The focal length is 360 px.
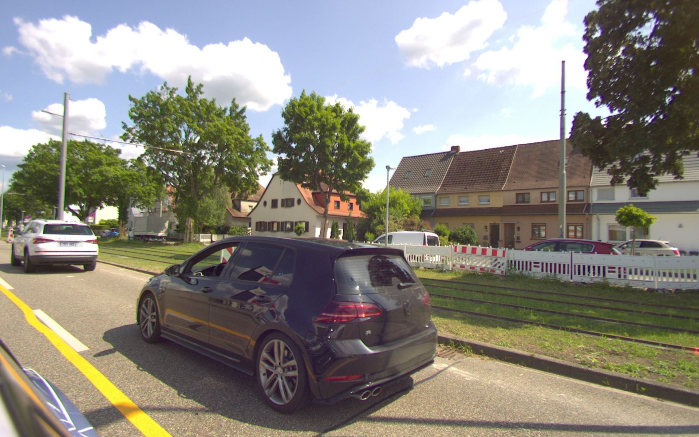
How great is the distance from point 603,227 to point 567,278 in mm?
18664

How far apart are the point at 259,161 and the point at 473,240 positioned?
19.8m

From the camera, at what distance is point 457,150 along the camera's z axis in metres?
39.1

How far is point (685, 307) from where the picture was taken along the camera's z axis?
342 inches

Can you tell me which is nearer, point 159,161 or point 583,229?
point 583,229

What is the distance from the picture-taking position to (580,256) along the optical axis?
1195cm

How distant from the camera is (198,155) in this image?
36987 millimetres

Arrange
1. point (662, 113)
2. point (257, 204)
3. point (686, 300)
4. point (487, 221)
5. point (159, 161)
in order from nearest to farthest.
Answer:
point (686, 300), point (662, 113), point (487, 221), point (159, 161), point (257, 204)

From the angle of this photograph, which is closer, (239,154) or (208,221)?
(239,154)

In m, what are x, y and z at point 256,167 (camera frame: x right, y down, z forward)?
(-7.74, -4.32, 32.26)

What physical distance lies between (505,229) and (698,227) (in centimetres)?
1194

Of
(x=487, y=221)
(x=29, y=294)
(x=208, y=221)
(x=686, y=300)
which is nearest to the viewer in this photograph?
(x=29, y=294)

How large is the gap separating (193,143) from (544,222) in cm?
3395

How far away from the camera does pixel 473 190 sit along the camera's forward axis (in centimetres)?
3375

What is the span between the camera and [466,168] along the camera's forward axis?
121ft

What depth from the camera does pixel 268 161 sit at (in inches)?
1363

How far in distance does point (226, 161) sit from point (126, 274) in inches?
847

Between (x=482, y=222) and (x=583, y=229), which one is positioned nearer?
(x=583, y=229)

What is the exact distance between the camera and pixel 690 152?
46.1ft

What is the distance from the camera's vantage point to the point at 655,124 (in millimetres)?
11176

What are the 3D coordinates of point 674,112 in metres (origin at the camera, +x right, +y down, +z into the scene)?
(9.55, -2.95, 10.50)

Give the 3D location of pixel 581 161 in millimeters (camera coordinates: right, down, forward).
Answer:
(19534, -4419, 29867)

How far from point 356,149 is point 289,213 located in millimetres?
25888
